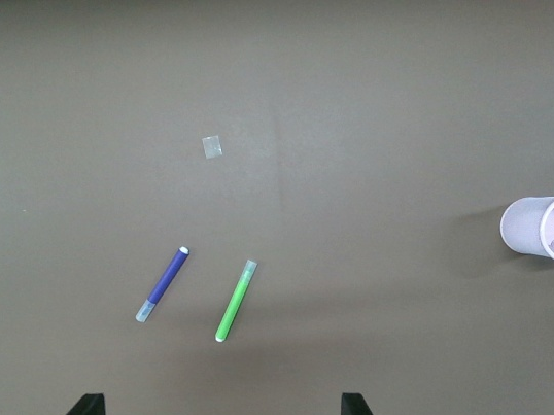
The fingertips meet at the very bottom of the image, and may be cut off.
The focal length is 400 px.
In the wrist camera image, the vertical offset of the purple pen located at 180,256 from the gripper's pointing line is seventeen millimetres up.
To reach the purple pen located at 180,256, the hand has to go left.
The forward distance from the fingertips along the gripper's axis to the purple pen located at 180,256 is four hundred thirty-one millimetres.
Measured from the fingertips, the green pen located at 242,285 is four hundred twenty-nine millimetres away.
